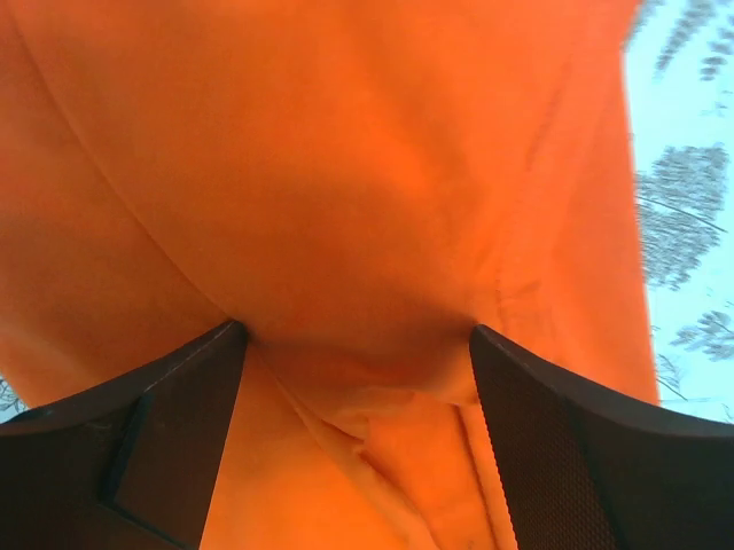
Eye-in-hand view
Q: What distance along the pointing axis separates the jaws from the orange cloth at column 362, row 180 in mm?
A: around 28 millimetres
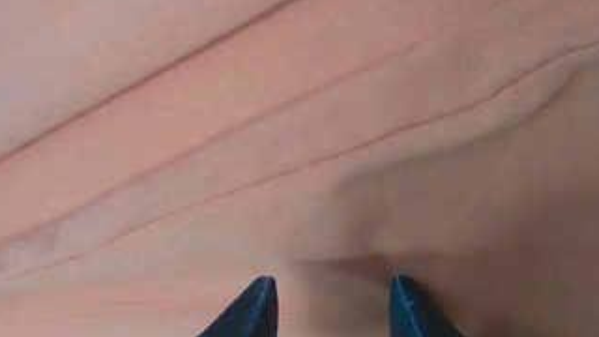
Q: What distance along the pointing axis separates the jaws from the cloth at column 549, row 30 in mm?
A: around 15 millimetres
